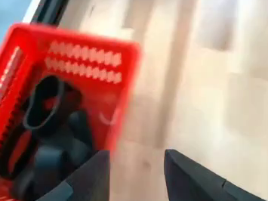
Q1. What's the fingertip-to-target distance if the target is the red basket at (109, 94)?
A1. 5 in

